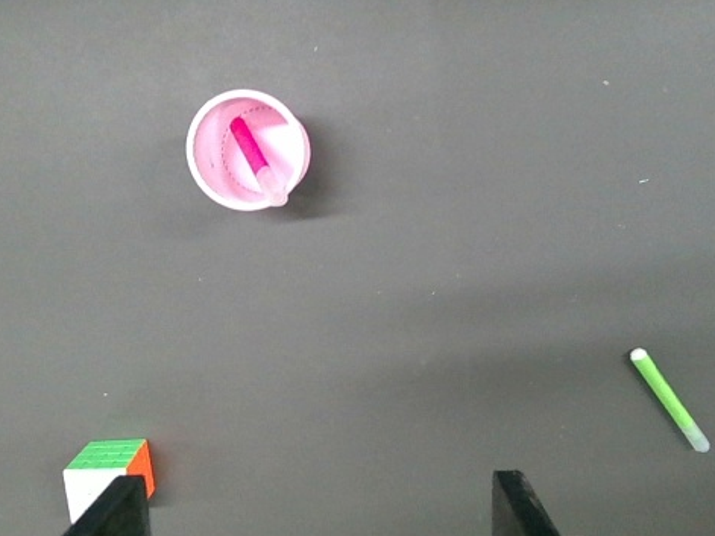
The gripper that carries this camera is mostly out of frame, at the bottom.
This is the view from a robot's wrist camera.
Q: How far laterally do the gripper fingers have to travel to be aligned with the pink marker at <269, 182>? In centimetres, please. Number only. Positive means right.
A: -6.6
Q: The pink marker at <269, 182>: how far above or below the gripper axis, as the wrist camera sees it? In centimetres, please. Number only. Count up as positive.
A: 12.2
